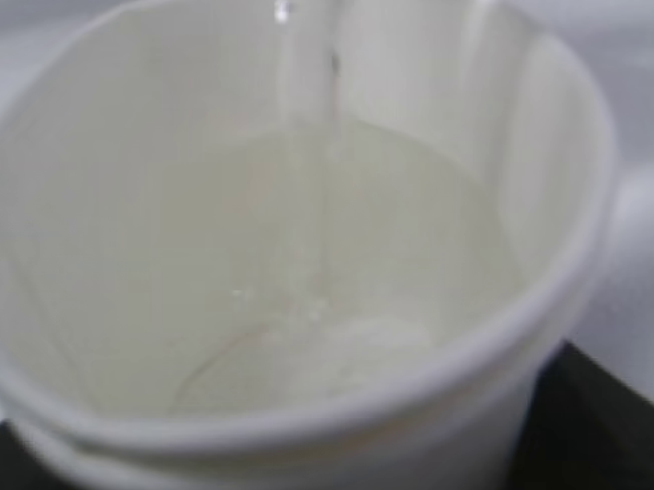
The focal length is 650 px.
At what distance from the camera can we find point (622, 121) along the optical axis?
0.780ft

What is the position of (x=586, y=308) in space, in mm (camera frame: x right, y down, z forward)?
(72, 17, 182)

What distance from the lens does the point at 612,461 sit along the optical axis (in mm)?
73

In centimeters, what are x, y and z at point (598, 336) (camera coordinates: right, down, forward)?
(7.2, 2.4, 17.6)

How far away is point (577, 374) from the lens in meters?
0.082

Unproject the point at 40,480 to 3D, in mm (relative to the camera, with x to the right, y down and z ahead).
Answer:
(-29, 23, 68)

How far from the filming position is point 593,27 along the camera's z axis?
288mm

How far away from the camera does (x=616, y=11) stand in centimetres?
29.5

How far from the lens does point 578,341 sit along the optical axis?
174 millimetres

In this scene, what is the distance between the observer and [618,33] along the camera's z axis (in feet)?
0.925

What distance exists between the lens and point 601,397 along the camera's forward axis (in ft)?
0.257

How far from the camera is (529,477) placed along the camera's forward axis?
94 millimetres
